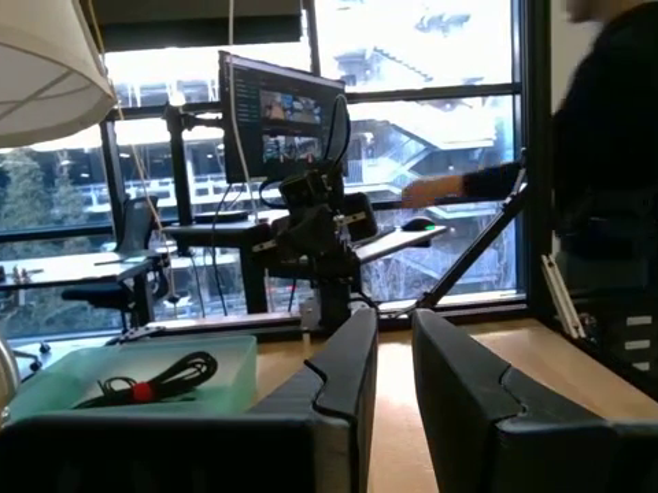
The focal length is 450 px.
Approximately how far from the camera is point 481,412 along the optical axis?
0.060m

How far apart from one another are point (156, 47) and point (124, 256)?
1.916m

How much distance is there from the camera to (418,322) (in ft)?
0.315

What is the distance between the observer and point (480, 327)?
748 millimetres

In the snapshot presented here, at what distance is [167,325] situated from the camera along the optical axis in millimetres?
887

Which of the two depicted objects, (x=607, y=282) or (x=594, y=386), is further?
(x=607, y=282)

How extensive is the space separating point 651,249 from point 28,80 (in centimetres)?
92.9

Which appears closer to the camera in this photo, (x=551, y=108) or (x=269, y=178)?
(x=551, y=108)

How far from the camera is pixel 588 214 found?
76.3cm

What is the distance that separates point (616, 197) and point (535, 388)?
83.2cm

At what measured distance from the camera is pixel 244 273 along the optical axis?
133.3cm

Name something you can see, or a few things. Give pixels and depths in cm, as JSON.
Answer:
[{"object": "teal bin", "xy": [61, 384], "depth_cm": 58.1}]

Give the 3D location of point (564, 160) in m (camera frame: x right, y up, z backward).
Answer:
(0.411, 0.150, -0.753)

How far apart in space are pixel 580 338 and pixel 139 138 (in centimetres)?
353.4

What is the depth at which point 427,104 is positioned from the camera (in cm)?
344.3

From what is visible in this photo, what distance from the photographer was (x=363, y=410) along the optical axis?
0.234ft

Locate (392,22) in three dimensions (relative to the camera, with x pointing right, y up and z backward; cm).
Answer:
(48.2, 169.1, -332.6)

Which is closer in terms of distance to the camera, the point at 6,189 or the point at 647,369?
the point at 647,369
